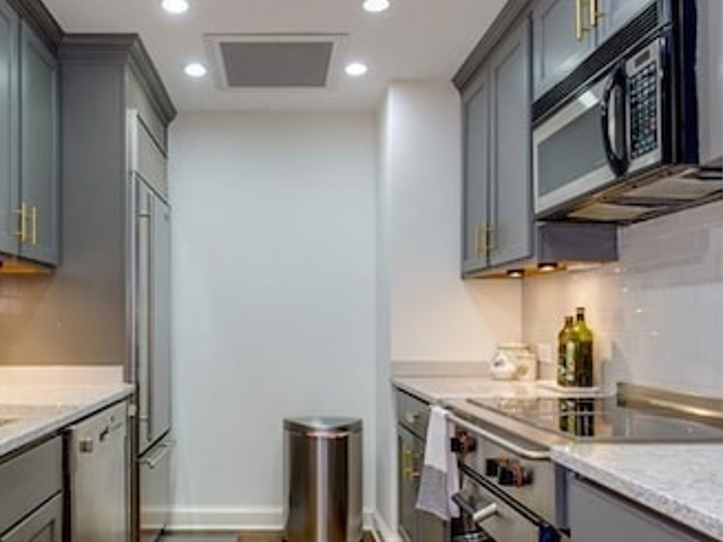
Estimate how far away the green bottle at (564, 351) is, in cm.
271.1
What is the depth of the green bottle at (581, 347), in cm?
262.9
